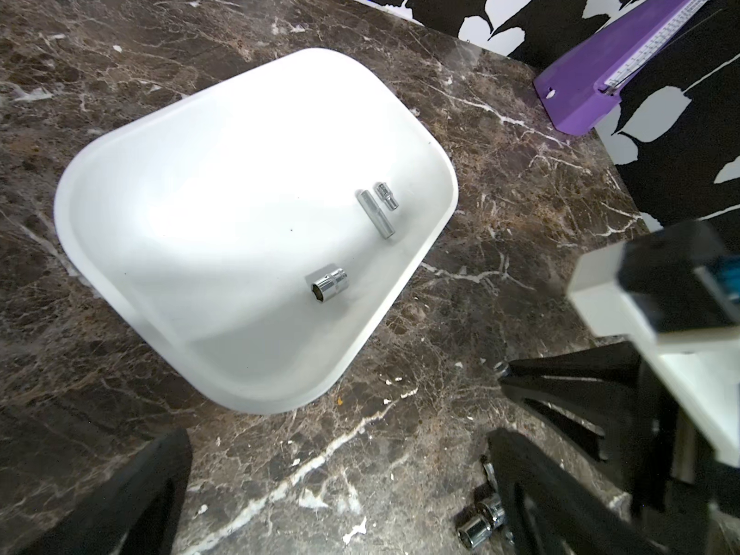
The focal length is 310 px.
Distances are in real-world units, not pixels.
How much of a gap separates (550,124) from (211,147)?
0.56 meters

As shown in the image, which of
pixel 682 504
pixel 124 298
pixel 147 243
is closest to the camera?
pixel 124 298

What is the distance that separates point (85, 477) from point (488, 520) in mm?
255

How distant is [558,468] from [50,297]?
0.803 feet

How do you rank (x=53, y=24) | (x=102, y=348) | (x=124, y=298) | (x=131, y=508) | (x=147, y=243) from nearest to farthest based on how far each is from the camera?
(x=131, y=508), (x=124, y=298), (x=102, y=348), (x=147, y=243), (x=53, y=24)

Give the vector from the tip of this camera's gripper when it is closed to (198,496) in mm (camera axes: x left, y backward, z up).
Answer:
(88, -73, -66)

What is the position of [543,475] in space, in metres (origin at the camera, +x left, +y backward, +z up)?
(-0.041, -0.079, -0.044)

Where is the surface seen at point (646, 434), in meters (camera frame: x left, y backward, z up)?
(-0.126, -0.155, -0.067)

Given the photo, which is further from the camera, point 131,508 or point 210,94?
point 210,94

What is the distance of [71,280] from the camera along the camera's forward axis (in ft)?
0.56

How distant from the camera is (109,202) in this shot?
0.518ft

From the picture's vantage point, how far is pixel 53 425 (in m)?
0.15

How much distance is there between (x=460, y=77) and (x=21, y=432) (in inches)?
22.15

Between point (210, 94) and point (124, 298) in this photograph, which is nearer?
point (124, 298)

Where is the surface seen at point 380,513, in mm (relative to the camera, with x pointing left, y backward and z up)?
(-6, -213, -147)

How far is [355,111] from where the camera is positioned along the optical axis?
0.886ft

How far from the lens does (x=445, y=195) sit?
0.26m

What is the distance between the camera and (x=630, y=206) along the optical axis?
575 mm

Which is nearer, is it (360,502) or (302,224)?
(360,502)

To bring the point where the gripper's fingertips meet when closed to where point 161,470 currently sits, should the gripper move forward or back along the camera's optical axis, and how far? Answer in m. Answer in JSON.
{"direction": "back", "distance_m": 0.019}

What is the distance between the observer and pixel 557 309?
14.87 inches

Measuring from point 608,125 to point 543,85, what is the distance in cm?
21.3

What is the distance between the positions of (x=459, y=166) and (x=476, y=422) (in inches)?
10.51

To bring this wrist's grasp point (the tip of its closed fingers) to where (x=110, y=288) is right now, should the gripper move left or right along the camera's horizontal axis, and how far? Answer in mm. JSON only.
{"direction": "left", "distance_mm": 102}

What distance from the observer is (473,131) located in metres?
0.43

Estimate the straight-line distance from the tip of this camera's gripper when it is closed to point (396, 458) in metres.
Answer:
0.15

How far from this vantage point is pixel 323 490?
0.20 meters
